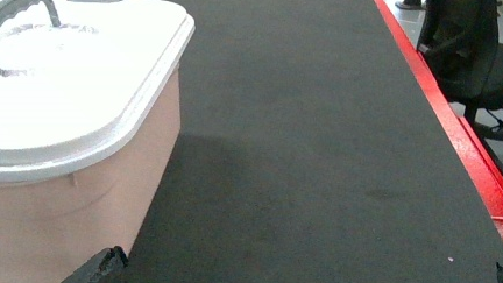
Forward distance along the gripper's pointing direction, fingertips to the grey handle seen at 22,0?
About 0.314 m along the axis.
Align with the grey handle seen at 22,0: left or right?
Hmm, left.
